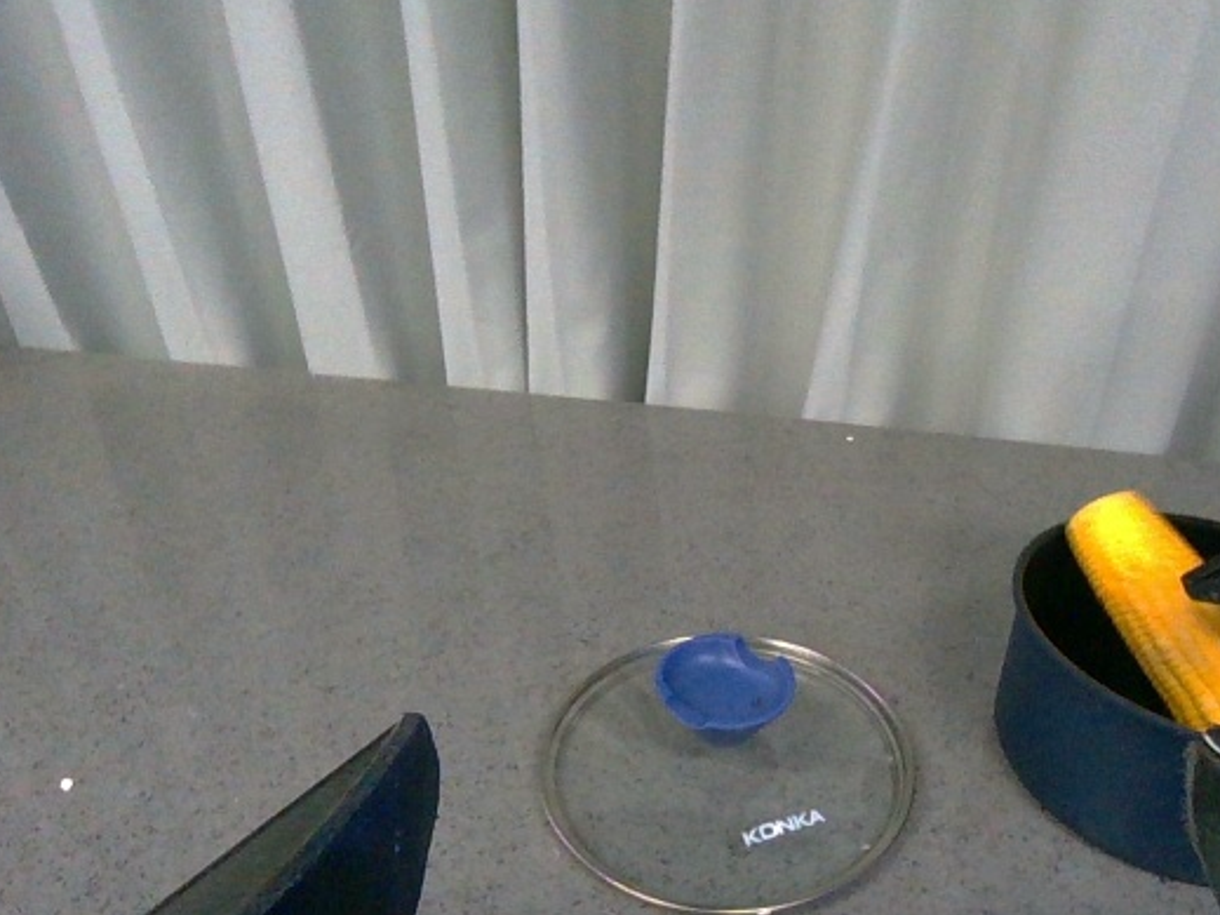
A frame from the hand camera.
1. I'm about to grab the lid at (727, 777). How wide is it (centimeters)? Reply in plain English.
The true width of the lid at (727, 777) is 11.4 cm.
